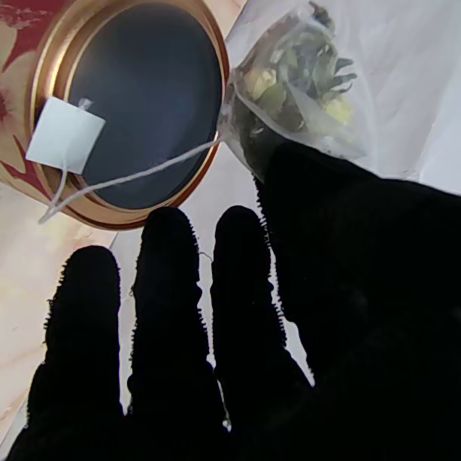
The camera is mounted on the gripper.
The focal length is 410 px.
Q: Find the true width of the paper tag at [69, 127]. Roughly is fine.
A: 2 centimeters
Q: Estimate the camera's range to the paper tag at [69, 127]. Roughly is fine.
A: 13 centimeters
